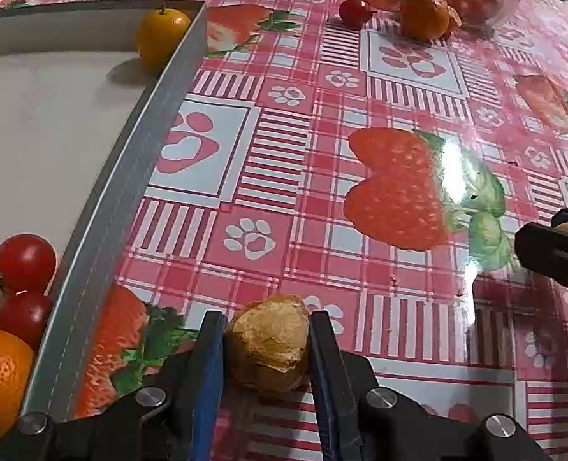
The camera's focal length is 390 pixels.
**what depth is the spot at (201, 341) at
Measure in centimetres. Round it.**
10

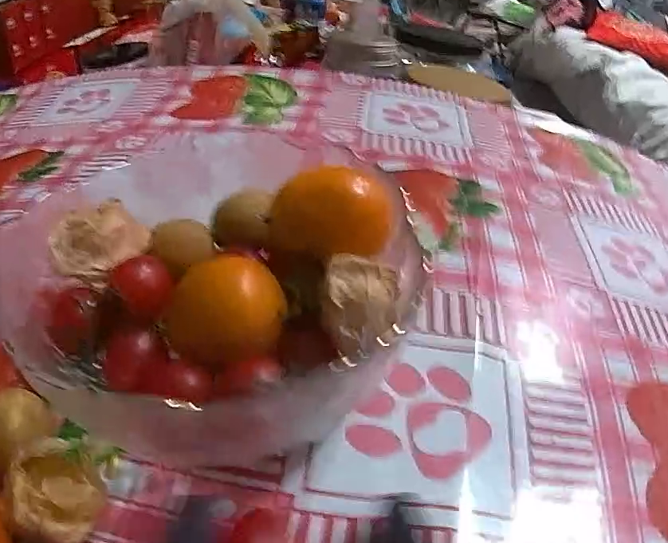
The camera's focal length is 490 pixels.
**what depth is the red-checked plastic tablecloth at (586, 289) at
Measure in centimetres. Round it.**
21

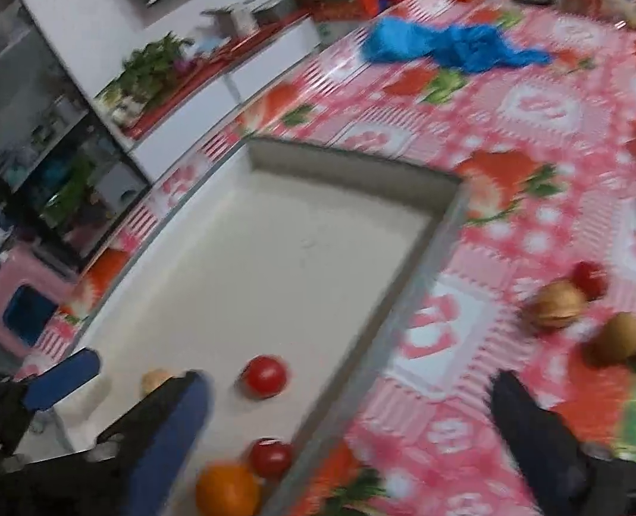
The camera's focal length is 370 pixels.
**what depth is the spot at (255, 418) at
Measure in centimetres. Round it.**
19

